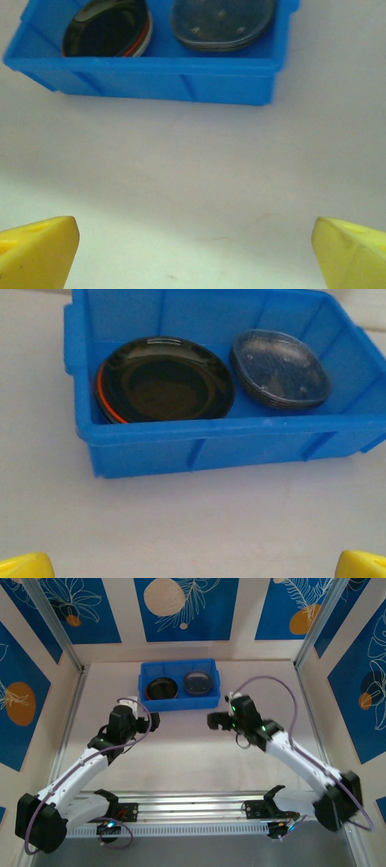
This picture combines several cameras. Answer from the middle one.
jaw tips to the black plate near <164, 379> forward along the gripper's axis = 28 cm.
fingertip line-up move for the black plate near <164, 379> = Left: 3 cm, up: 1 cm.
